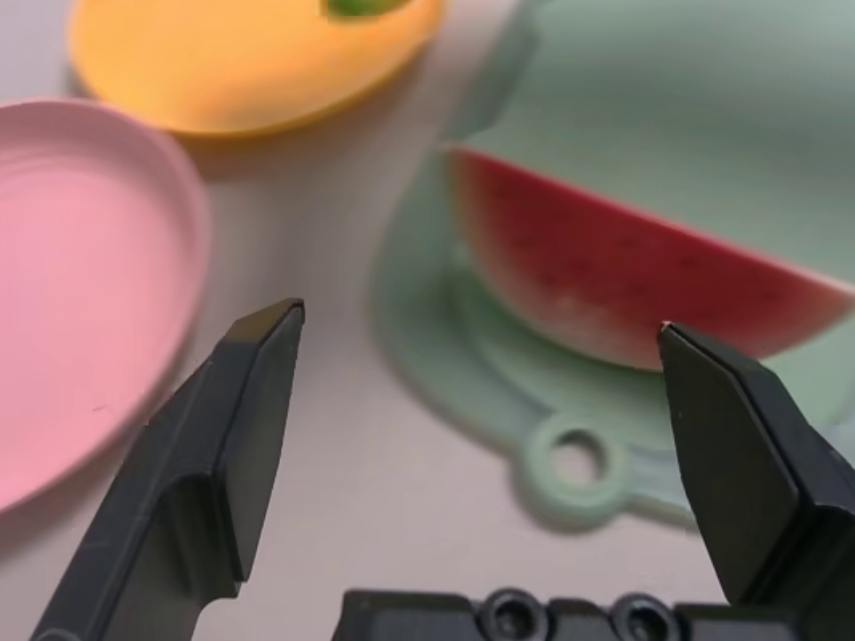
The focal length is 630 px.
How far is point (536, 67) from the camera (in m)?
0.31
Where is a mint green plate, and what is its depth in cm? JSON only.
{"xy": [719, 72], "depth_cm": 29.5}
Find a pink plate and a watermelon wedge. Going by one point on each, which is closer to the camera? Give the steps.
Pink plate: at (66, 213), depth ≈ 28.3 cm
Watermelon wedge: at (595, 272), depth ≈ 19.5 cm
Depths: 19.5 < 28.3
Closer: watermelon wedge
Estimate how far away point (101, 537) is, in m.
0.07
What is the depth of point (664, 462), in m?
0.20
